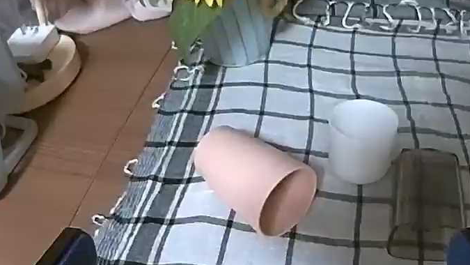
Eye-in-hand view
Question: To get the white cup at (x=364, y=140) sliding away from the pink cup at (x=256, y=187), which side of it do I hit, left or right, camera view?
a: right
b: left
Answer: b

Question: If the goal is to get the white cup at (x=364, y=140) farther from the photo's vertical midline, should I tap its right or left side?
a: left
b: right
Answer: a

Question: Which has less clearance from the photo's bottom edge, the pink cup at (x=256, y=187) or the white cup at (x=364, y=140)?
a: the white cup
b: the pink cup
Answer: b

